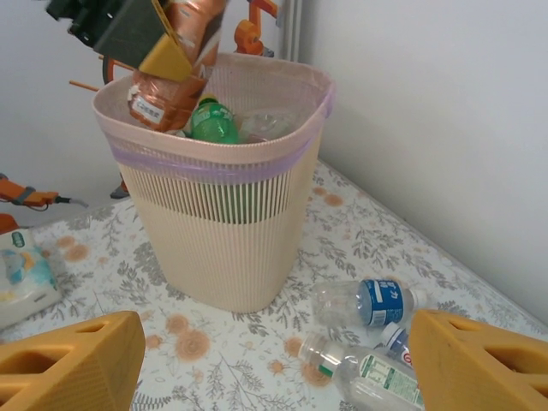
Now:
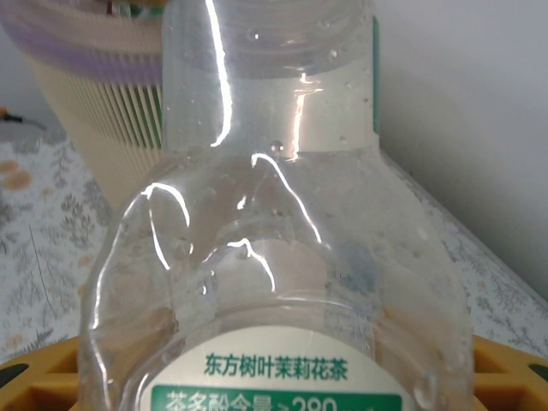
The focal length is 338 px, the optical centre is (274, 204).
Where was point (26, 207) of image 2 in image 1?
[88, 275]
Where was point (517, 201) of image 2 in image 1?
[495, 235]
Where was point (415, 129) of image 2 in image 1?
[404, 183]
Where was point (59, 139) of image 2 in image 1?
[106, 215]
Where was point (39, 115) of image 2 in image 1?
[84, 195]
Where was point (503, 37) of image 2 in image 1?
[460, 112]
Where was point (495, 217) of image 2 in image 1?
[480, 250]
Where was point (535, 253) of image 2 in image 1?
[517, 277]
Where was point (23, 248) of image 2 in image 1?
[92, 310]
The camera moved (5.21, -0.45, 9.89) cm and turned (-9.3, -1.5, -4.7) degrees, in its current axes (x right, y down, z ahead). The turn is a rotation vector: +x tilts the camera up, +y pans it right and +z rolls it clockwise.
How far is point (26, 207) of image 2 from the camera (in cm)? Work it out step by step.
Same point in image 1: (88, 275)
Lens distortion: small
Without the rotation = (88, 275) rotated by (9.3, 1.5, 4.7) degrees = (100, 204)
Disparity in x = 100 - 26 = 74 px
Pixels from centre = 100 - 274 = -174 px
Depth = (focal length · move right - pixels from centre · move ahead) / disparity = (338 · 5.21 - (-174) · 9.89) / 74 = (1760.98 - (-1720.86)) / 74 = 3481.84 / 74 = 47.1 cm
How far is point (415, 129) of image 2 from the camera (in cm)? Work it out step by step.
Same point in image 1: (404, 183)
Lens distortion: small
Without the rotation = (404, 183) rotated by (9.3, 1.5, 4.7) degrees = (421, 138)
Disparity in y = 138 - 129 = 9 px, too small to triangulate
Depth by eye ≈ 57.8 cm
